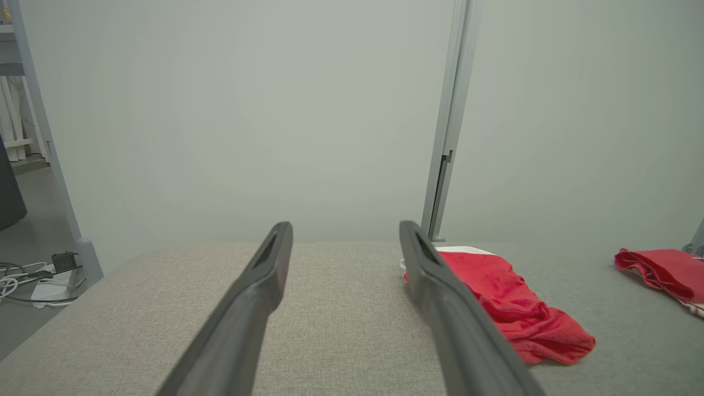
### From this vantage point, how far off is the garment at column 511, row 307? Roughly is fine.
The depth is 25 cm.

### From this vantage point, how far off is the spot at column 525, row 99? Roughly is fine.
The depth is 72 cm.

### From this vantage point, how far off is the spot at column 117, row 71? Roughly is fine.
The depth is 57 cm.

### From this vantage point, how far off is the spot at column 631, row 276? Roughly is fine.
The depth is 41 cm.

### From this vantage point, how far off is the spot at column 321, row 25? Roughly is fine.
The depth is 60 cm.

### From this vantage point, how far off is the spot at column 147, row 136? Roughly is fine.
The depth is 63 cm.

